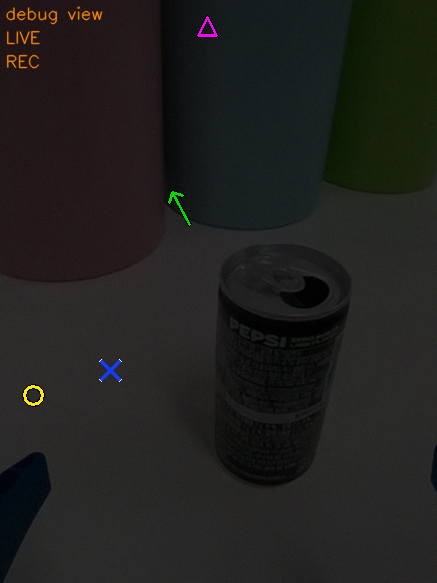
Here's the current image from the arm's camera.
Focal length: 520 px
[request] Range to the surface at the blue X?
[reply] 30.2 centimeters
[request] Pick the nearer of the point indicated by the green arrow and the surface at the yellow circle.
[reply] The surface at the yellow circle
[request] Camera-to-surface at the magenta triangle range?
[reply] 36.1 centimeters
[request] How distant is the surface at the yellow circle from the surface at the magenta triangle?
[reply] 26.7 centimeters
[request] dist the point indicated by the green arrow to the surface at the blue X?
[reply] 20.9 centimeters
